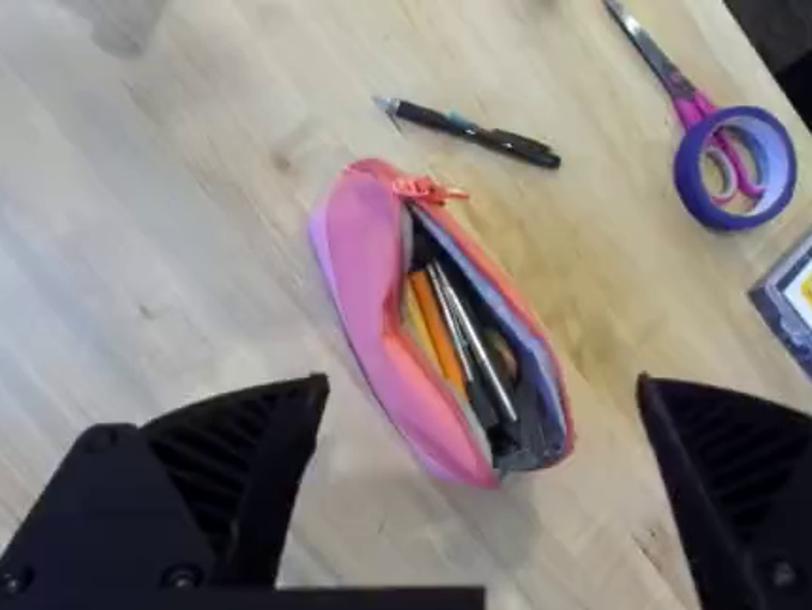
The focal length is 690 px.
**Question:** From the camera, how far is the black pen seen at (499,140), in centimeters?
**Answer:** 50.9 cm.

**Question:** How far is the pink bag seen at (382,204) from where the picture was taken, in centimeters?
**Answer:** 39.9 cm.

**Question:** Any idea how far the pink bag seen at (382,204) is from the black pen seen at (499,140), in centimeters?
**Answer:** 14.7 cm.

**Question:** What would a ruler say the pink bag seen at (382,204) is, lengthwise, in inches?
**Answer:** 8.7 in.

